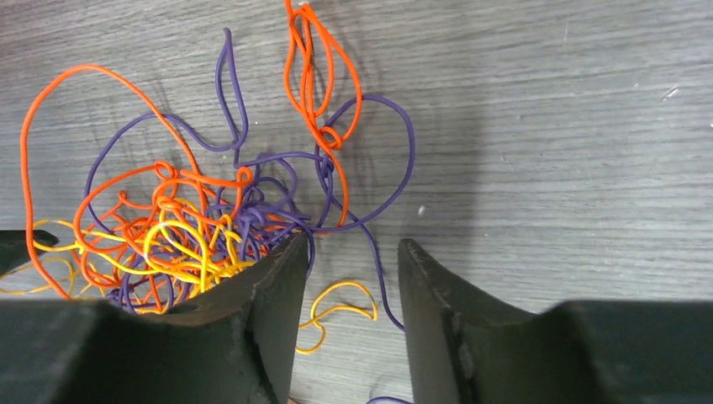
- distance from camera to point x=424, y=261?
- 11.3cm
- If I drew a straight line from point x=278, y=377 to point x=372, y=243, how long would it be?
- 6.9cm
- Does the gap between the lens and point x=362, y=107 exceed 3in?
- yep
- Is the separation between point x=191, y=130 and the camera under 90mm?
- nope
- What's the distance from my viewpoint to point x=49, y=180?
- 21.2cm
